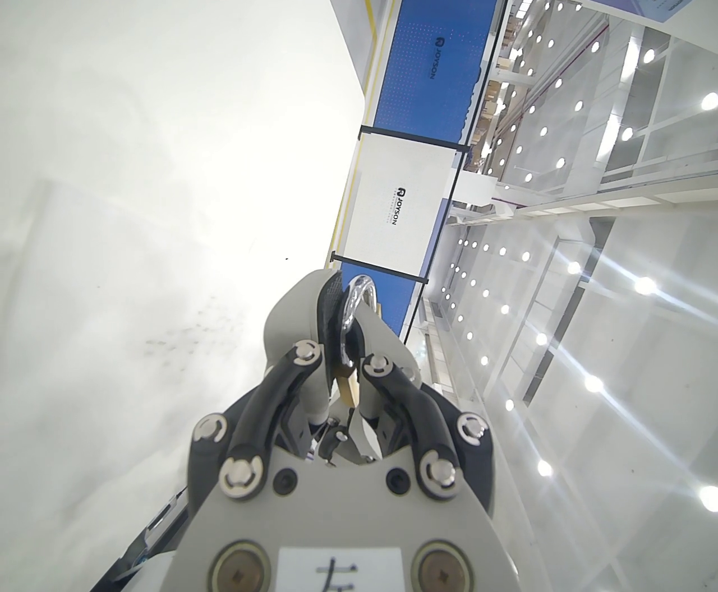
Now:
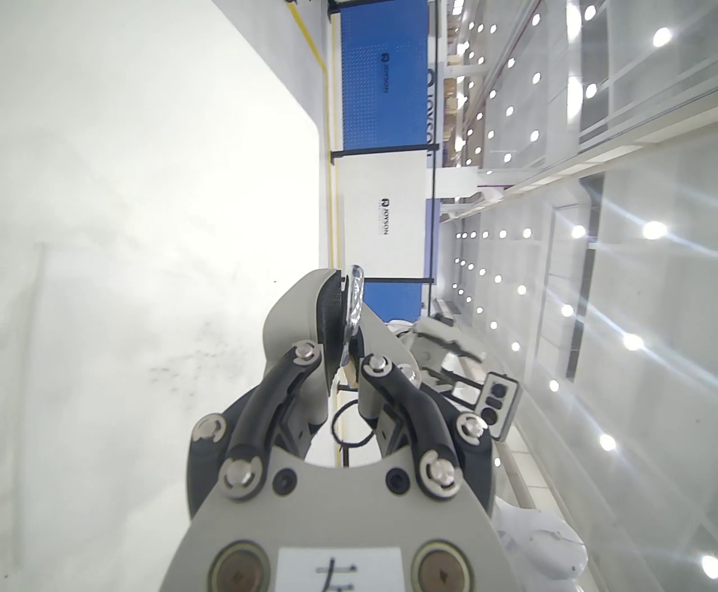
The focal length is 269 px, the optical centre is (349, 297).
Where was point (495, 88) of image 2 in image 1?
[536, 104]
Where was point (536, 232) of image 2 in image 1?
[534, 258]
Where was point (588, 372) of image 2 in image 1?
[544, 401]
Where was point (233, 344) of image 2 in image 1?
[232, 320]
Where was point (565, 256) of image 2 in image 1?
[555, 288]
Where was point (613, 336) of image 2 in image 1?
[576, 374]
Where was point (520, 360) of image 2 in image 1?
[485, 374]
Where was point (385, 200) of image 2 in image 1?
[401, 190]
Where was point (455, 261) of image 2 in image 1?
[451, 266]
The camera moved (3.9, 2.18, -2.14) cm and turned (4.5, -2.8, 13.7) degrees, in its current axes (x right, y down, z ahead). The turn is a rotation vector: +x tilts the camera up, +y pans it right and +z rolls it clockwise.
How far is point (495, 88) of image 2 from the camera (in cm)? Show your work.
In image 1: (536, 104)
Lens distortion: too large to triangulate
Depth by eye ~ 741.5 cm
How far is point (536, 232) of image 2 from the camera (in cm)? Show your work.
In image 1: (534, 258)
Lens distortion: small
With the camera's turn undone = (534, 258) rotated by (-4.5, 2.8, -13.7) degrees = (538, 233)
Shift in x = 538 - 536 = 2 px, too small to triangulate
Depth by eye ~ 677.8 cm
